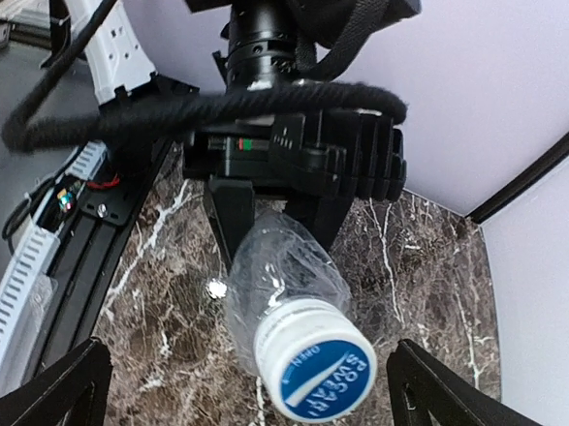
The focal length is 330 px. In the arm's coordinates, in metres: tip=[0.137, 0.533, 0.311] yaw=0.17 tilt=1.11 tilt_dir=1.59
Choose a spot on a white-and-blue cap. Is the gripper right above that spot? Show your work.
White-and-blue cap: pixel (314, 366)
Going straight down, the gripper lands at: (250, 362)
Error right in the image ≈ 0.011 m
Error up in the image ≈ -0.004 m
Image right, in the arm's axes = (cos(yaw), sin(yaw)) = (cos(0.17), sin(0.17)) = (0.986, 0.169)
Image up, in the arm's axes = (-sin(yaw), cos(yaw)) = (-0.169, 0.986)
Move = error right × image right + error up × image up = 0.011 × (0.986, 0.169) + (-0.004) × (-0.169, 0.986) = (0.012, -0.002) m
Goal = tip + move = (0.137, 0.533) + (0.012, -0.002) = (0.149, 0.531) m
Length of the move = √(0.012² + (-0.002)²) = 0.012 m
Lined up (within 0.02 m)? 0.012 < 0.02, so yes
